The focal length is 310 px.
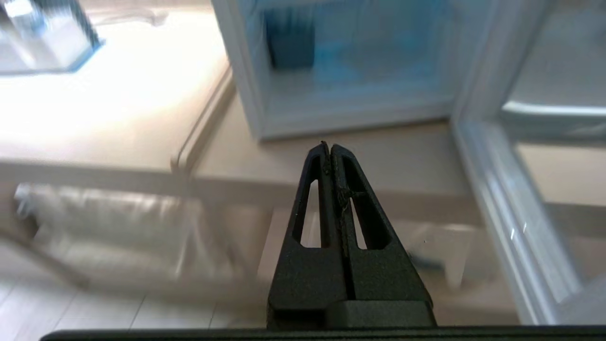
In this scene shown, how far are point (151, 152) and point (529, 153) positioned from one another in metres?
0.643

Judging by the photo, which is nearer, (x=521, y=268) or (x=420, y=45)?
(x=521, y=268)

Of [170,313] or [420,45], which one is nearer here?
[420,45]

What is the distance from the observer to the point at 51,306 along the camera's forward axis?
52.74 inches

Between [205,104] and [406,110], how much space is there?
378 mm

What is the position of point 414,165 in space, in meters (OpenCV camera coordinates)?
(0.174, -0.010, 0.492)

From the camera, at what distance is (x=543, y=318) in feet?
0.951

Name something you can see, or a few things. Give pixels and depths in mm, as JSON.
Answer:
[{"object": "door", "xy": [497, 189], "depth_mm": 380}]

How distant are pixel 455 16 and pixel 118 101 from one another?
0.686 m

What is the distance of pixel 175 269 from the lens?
950mm

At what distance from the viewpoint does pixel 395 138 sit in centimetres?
53.2

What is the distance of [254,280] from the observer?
3.079 feet

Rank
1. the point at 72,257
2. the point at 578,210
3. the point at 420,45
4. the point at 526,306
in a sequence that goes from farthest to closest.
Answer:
1. the point at 72,257
2. the point at 420,45
3. the point at 578,210
4. the point at 526,306

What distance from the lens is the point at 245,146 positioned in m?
0.555

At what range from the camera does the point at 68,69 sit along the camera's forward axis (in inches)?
31.41

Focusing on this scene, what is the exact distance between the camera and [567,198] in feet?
1.410

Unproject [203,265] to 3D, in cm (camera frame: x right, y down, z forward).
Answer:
(-30.6, 28.4, 92.7)

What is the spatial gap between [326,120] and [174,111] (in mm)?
332
